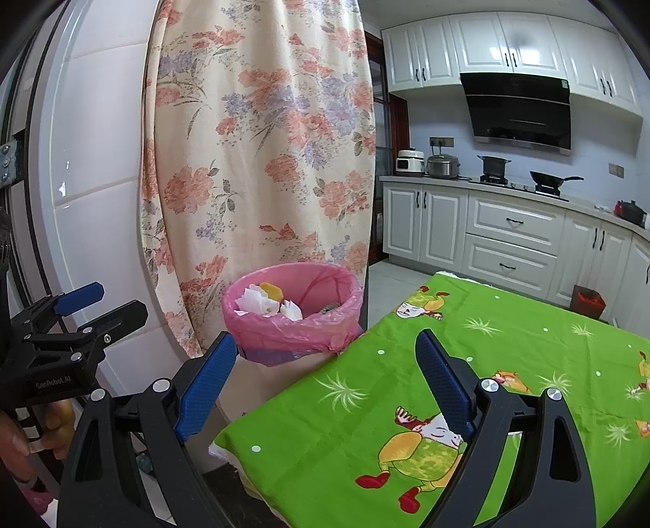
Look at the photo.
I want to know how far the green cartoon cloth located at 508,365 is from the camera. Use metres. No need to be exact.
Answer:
0.29 meters
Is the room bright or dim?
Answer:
The room is brightly lit.
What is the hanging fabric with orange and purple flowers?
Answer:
It is a curtain.
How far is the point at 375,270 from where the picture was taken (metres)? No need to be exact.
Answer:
2.18 meters
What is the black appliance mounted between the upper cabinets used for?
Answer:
Drawing away cooking smoke and fumes
